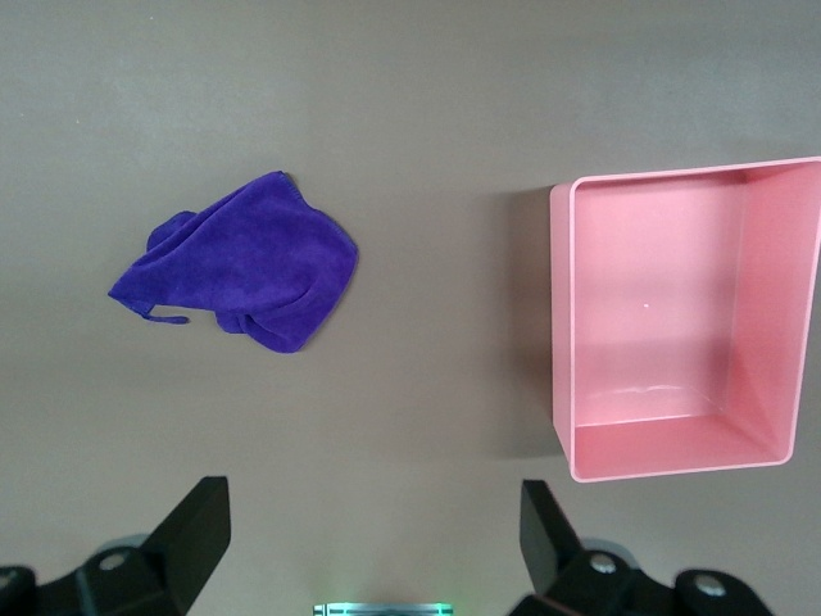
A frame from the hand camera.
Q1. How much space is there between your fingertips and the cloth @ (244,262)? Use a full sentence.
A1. The distance separating the cloth @ (244,262) from the fingertips is 444 mm.

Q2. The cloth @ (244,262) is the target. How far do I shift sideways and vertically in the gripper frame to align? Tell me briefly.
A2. The gripper should go 175 mm left and 67 mm up.

